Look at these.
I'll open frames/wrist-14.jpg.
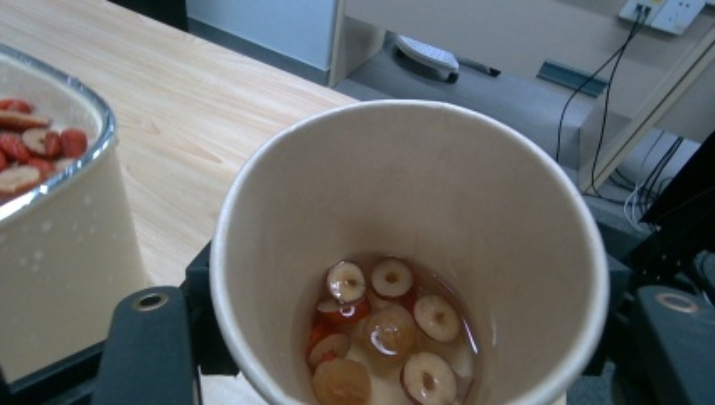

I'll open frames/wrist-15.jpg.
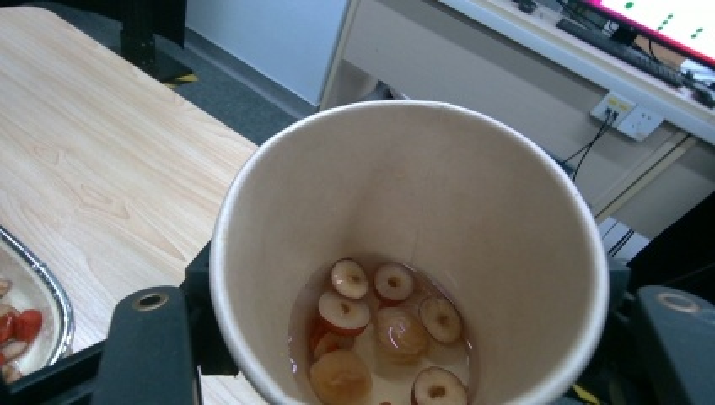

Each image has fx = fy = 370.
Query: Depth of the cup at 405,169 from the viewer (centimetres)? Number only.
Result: 11.4
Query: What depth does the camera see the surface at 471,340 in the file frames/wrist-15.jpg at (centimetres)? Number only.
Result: 12.0
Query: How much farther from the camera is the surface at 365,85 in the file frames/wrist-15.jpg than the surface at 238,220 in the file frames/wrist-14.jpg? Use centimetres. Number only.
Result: 183.5
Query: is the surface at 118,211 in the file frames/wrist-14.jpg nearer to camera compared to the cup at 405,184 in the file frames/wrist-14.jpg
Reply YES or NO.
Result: NO
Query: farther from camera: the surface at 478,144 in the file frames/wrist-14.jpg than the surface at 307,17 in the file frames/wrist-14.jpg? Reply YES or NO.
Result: NO
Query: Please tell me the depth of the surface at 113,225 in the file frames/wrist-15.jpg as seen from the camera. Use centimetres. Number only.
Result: 33.6
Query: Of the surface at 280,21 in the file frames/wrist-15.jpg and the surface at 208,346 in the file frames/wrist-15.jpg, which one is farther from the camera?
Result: surface at 280,21 in the file frames/wrist-15.jpg
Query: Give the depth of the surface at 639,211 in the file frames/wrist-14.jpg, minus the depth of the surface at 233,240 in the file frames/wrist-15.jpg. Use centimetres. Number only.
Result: 134.7
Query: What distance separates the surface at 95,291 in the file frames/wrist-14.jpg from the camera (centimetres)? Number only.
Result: 15.8
